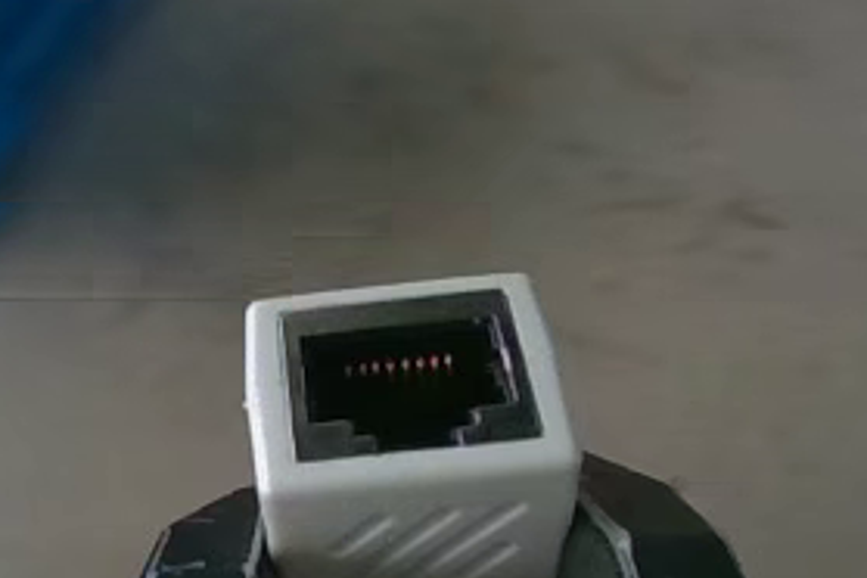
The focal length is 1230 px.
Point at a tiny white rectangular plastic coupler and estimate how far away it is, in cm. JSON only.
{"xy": [411, 498], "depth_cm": 7.9}
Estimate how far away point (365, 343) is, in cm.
8.7
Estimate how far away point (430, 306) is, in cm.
8.6
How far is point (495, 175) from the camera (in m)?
0.165
